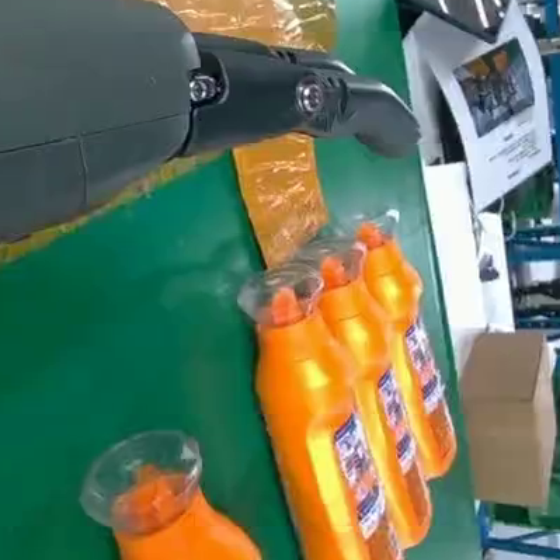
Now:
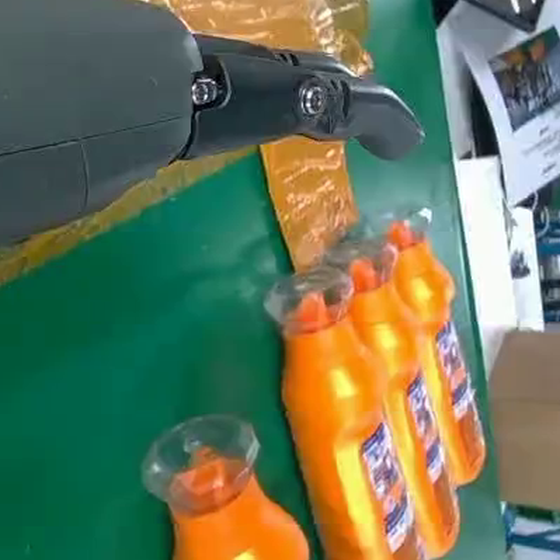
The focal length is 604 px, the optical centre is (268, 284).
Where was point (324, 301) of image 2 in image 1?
[295, 295]
